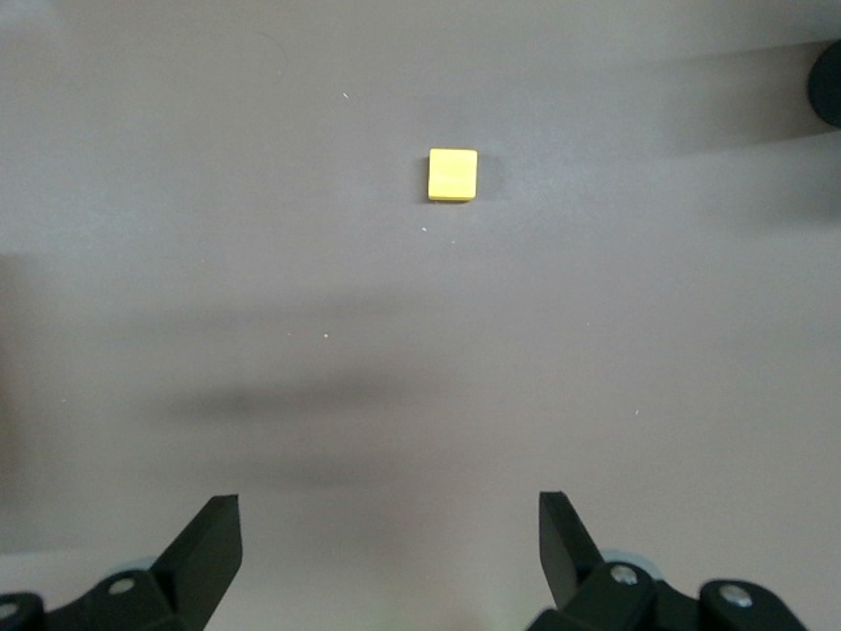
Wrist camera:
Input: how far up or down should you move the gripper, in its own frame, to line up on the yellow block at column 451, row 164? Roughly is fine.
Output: 18 centimetres up.
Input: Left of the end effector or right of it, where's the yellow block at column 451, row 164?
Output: Right.
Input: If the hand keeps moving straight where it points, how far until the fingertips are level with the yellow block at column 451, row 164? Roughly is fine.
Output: 39 centimetres.
